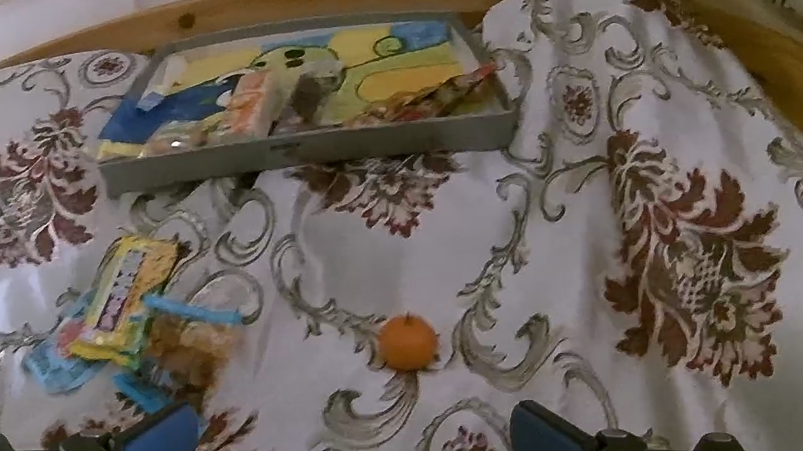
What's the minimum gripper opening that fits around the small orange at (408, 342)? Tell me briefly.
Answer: roughly 40 millimetres
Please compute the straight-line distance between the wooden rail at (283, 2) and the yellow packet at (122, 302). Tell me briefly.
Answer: Just about 405 millimetres.
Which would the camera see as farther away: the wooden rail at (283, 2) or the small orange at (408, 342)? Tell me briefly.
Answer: The wooden rail is further away.
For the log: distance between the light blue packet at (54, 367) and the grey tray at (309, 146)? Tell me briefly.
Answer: approx 259 millimetres
